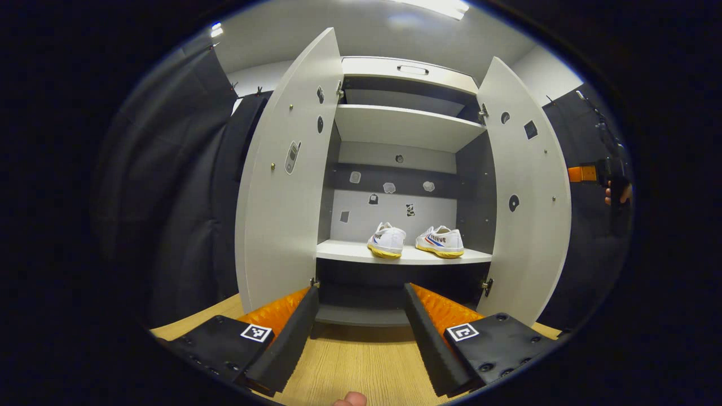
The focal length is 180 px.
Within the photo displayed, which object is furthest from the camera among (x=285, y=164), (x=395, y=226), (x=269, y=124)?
(x=395, y=226)

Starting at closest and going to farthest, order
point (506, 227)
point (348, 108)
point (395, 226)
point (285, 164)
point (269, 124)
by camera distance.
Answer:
point (269, 124), point (285, 164), point (506, 227), point (348, 108), point (395, 226)

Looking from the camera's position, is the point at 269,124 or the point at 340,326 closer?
the point at 269,124

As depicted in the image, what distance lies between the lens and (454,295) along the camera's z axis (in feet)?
1.57

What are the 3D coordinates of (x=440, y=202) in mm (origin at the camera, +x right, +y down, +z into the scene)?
(295, -17, 619)

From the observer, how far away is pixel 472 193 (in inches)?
20.13

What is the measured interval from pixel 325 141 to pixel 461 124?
402 millimetres

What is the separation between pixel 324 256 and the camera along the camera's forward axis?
0.40 metres

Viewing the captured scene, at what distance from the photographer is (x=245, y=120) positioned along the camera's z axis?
837 millimetres

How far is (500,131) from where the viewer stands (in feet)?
1.11

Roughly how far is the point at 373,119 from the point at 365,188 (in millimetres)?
266

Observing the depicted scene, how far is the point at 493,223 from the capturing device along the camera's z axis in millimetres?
388

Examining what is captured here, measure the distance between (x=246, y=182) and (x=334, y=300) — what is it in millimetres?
469

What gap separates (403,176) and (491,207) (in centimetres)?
32.9

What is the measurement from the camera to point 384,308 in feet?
1.42

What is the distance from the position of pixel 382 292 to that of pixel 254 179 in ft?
1.90

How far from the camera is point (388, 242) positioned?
387 millimetres

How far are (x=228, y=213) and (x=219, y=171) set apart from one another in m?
0.27

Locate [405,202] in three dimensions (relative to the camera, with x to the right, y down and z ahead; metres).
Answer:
(0.159, -0.014, 0.619)

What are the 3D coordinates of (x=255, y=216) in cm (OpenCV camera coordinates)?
(-10.9, 1.3, 16.6)

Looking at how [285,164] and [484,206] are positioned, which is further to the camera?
[484,206]

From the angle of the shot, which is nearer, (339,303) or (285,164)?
(285,164)

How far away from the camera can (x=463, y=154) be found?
0.57 metres
